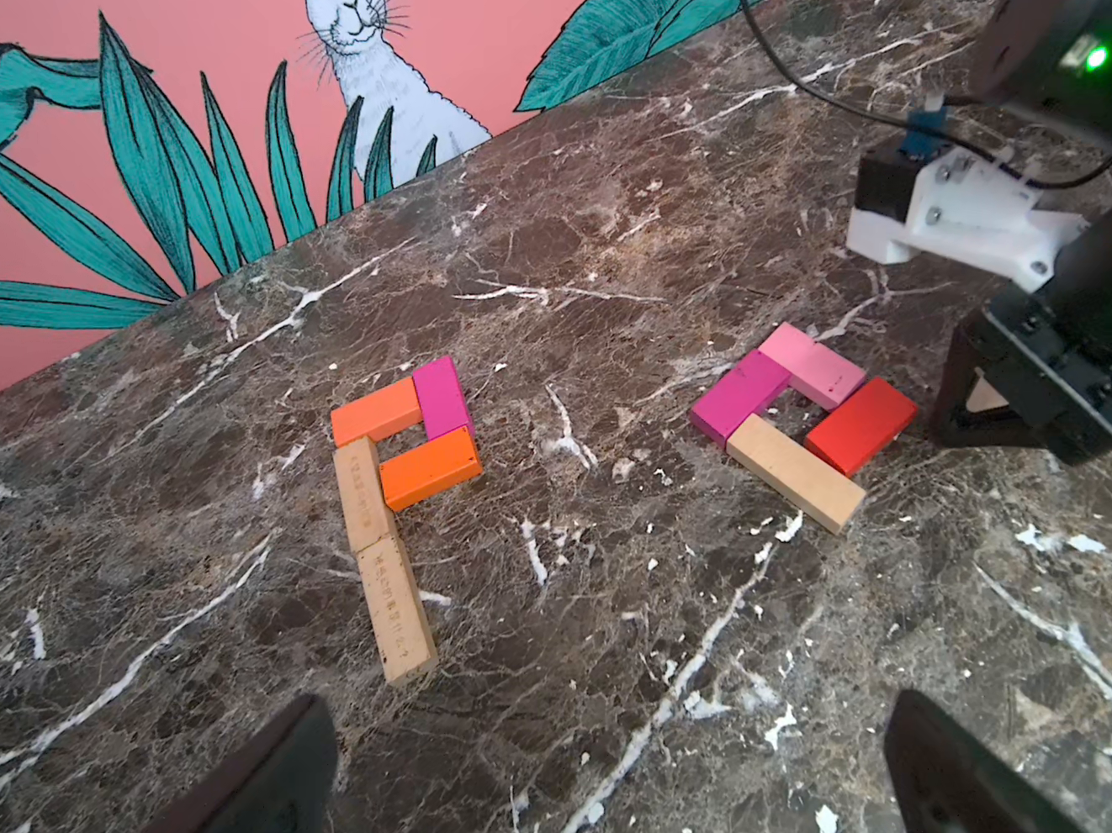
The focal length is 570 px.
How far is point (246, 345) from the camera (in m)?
0.465
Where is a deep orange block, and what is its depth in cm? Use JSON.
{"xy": [442, 463], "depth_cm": 35.7}
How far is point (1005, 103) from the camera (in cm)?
16.2
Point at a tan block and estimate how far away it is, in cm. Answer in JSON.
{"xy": [778, 460], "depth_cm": 32.3}
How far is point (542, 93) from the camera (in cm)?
60.9
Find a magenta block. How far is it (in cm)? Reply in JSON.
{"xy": [749, 386], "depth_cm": 35.2}
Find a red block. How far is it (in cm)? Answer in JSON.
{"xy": [873, 418], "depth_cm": 32.7}
